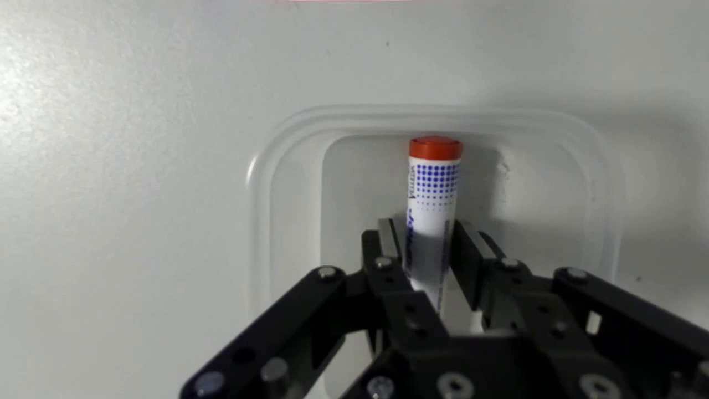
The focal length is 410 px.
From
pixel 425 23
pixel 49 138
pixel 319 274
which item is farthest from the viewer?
pixel 49 138

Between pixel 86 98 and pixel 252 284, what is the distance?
111 millimetres

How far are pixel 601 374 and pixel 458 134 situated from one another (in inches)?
4.54

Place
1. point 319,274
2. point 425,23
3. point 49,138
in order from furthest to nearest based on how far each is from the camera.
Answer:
point 49,138
point 425,23
point 319,274

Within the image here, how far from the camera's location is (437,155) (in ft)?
0.49

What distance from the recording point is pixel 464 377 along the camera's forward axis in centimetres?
7.4

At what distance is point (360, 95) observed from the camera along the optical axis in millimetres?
171

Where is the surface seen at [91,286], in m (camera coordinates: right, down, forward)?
(-0.132, 0.043, 0.203)

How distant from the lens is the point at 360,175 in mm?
180

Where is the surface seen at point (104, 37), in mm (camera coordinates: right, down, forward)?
(-106, -69, 171)

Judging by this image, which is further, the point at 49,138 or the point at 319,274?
the point at 49,138

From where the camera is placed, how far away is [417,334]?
3.54 inches

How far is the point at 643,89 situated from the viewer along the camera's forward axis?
164mm

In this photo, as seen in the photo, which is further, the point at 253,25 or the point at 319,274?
the point at 253,25

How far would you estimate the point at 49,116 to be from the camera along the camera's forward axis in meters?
0.18

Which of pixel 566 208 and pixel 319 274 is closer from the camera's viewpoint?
pixel 319 274

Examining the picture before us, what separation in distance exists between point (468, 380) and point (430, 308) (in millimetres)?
26

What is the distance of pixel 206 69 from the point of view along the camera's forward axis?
0.17m

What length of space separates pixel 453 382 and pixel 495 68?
0.432 ft

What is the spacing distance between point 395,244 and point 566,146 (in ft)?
0.29

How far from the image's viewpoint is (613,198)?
0.578 ft

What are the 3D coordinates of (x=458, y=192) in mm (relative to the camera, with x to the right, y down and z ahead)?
(45, -4, 179)
